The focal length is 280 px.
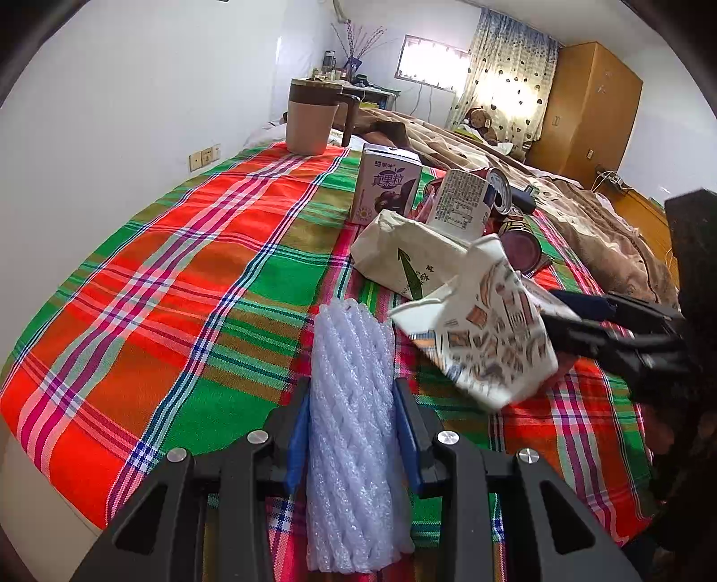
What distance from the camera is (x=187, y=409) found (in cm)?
10.1

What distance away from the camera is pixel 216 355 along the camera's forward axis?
0.410 feet

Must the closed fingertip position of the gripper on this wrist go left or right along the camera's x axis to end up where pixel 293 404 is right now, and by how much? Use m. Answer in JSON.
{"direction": "left", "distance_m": 0.022}

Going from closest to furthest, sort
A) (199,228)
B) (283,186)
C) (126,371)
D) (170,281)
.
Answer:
1. (126,371)
2. (170,281)
3. (199,228)
4. (283,186)

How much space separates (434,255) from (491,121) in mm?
2761

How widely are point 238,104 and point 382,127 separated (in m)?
0.989

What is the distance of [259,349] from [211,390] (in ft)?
0.107

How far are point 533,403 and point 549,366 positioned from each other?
59 mm

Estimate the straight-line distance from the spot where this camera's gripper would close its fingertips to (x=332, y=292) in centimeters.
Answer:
6.5

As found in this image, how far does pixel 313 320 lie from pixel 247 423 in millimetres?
68

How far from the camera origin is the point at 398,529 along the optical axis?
6.5 centimetres

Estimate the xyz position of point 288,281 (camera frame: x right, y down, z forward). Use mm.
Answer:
(-43, -21, 172)

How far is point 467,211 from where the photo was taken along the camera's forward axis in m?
0.183

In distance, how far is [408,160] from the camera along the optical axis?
7.68 inches

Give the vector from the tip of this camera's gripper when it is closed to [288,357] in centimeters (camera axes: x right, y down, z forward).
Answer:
(-3.3, -1.3, 0.4)

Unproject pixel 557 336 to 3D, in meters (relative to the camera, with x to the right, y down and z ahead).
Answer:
(0.089, 0.010, 0.098)

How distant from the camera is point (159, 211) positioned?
21.5cm

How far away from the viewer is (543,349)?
0.097m

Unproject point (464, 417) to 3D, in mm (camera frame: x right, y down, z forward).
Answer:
(55, 52, 126)

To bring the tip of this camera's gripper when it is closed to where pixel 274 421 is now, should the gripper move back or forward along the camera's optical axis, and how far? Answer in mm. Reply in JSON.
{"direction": "back", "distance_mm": 46}

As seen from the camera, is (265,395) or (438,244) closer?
(265,395)

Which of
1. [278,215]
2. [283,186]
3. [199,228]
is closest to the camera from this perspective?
[199,228]

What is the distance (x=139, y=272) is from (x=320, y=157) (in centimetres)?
32.4

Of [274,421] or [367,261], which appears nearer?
[274,421]

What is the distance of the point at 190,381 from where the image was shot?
0.111m

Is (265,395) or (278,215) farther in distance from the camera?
(278,215)

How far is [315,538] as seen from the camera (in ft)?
0.211
